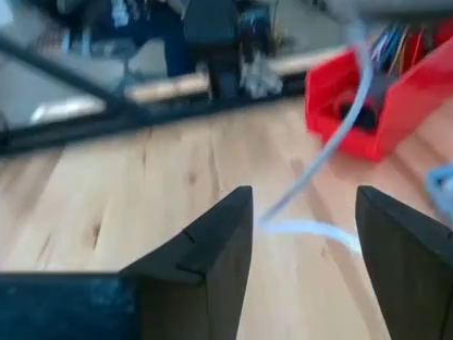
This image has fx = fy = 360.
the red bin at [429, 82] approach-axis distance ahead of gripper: 32.7 centimeters
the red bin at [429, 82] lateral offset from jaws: Right: 17.4 centimeters
